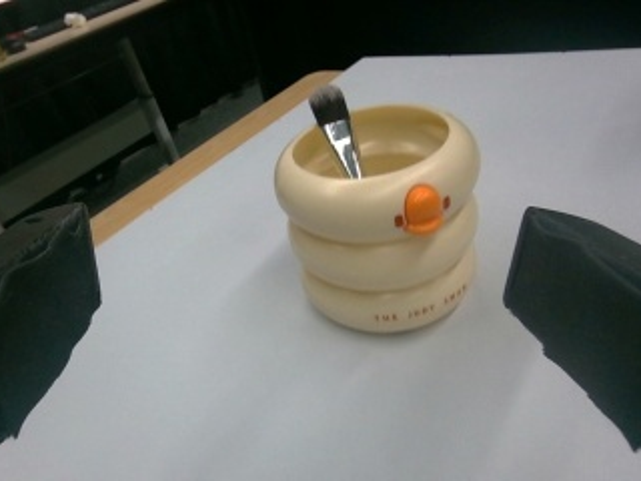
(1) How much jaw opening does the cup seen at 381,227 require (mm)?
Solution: 93
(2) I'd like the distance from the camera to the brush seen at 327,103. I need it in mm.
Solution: 246
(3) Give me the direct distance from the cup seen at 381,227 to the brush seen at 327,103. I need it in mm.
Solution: 91
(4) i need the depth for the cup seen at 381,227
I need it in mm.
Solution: 193
